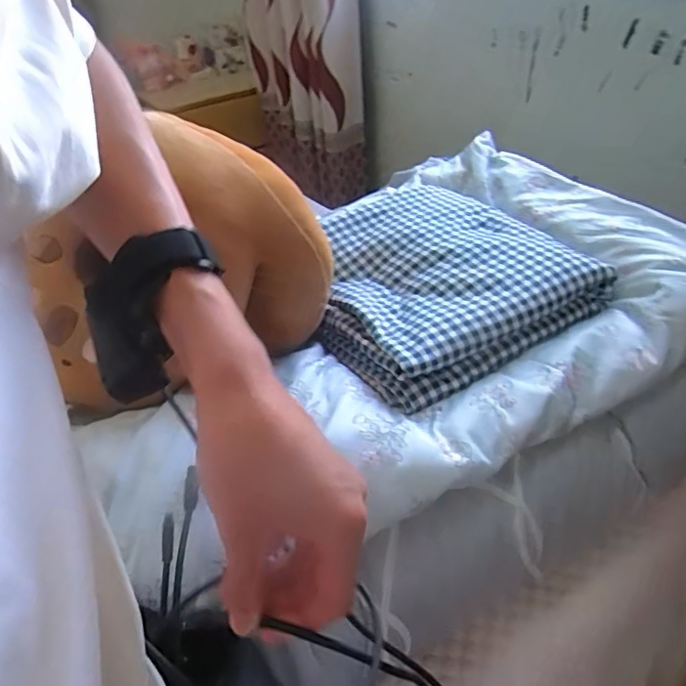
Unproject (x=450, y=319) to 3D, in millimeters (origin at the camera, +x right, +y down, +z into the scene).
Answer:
(106, -23, 540)

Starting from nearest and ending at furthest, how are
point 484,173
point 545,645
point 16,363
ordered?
point 16,363
point 545,645
point 484,173

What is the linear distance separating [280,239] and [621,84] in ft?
3.119

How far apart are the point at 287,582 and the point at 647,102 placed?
1.163m

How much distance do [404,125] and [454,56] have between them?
24.7 centimetres

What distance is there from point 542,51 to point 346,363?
3.189 ft

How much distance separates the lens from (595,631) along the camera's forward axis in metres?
0.528

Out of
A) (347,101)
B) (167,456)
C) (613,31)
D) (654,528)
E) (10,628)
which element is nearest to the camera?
(10,628)

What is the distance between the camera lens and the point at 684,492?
2.012 ft

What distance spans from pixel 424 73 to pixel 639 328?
1119 millimetres

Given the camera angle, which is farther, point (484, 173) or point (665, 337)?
point (484, 173)

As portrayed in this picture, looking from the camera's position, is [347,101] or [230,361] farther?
[347,101]

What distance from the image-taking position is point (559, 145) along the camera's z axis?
1300 mm

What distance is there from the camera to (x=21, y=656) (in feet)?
0.731

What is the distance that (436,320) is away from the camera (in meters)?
0.544

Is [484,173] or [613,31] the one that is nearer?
[484,173]

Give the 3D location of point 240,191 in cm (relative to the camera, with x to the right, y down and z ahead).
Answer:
(-8.7, -13.0, 47.0)

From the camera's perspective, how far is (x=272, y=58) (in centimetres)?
168.8

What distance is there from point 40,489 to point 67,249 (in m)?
0.356

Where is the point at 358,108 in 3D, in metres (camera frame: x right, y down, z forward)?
(0.044, -0.674, 1.587)

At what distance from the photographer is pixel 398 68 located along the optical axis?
147.4cm

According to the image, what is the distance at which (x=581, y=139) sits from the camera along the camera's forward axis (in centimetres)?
124.4

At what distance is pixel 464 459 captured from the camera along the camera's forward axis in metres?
0.449
